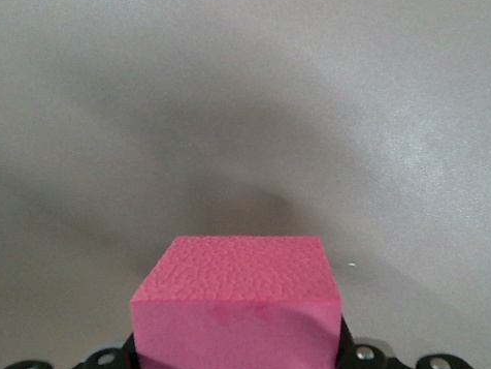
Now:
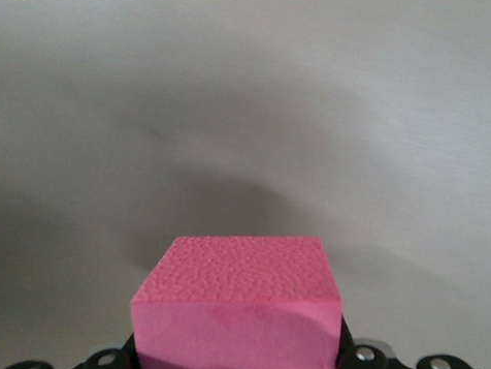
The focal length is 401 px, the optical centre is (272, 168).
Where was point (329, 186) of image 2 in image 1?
[153, 100]
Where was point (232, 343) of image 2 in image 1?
moved
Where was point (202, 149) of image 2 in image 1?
[32, 54]
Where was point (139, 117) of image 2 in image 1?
out of view
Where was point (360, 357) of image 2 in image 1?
on the gripper
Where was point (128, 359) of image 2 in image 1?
on the gripper
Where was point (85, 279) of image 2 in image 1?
out of view
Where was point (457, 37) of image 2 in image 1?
out of view
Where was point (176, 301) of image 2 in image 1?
moved
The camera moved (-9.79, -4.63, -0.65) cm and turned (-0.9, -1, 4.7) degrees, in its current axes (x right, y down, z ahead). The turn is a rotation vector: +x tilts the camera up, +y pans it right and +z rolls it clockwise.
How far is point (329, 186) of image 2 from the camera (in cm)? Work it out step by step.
Same point in image 1: (153, 100)
Lens distortion: small
Without the rotation = (153, 100) rotated by (0.9, 1, -4.7) degrees = (155, 104)
Shift in x = 155 − 329 = -174 px
Pixels from centre = 155 − 272 = -117 px
Depth = (focal length × move right − pixels from centre × move ahead) ÷ shift = (401 × (-9.79) − (-117) × (-0.65)) ÷ (-174) = (-3925.79 − 76.05) ÷ (-174) = -4001.84 ÷ (-174) = 23.0 cm
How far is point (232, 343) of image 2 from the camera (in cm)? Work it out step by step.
Same point in image 1: it moved, so can't triangulate
Depth by eye ≈ 11.3 cm
